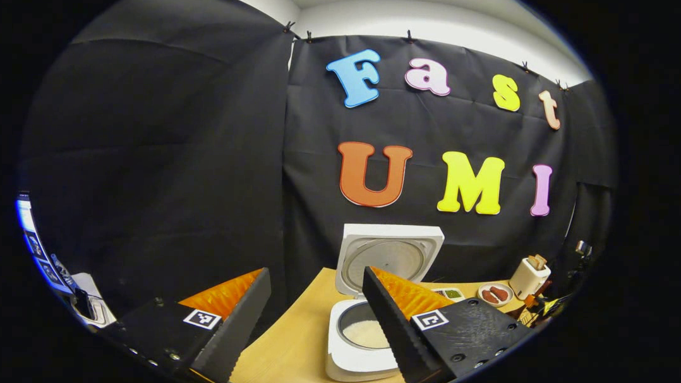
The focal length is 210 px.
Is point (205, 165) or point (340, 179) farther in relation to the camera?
point (340, 179)

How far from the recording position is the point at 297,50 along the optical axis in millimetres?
821

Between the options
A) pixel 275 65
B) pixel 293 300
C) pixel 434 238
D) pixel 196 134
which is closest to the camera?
pixel 434 238

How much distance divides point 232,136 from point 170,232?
445 millimetres

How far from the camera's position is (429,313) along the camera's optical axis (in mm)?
72

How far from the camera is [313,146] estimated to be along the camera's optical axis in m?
0.867

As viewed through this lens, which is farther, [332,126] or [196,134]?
[332,126]

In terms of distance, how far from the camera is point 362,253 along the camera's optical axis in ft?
1.323

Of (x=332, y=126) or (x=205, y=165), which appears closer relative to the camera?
(x=205, y=165)

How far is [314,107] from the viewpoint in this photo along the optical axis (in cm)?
85.2

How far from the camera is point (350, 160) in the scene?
85.3 centimetres

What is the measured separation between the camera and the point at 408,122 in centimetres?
79.0

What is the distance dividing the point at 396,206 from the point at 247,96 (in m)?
0.797

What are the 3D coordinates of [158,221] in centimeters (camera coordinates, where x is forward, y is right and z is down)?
(42.7, -55.5, 11.6)

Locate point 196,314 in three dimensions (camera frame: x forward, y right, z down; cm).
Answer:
(6.0, -6.6, 6.9)

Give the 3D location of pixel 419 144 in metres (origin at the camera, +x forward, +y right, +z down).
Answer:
(0.791, 0.341, -0.222)

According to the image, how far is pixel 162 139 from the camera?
405mm

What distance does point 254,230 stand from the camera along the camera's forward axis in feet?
2.528

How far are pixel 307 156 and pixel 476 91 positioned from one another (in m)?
0.899

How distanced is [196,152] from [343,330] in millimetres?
733

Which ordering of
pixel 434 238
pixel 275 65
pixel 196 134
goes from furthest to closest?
pixel 275 65 → pixel 196 134 → pixel 434 238

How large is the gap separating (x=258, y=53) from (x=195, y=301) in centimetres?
95.6

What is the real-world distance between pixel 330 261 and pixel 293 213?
31.4 cm
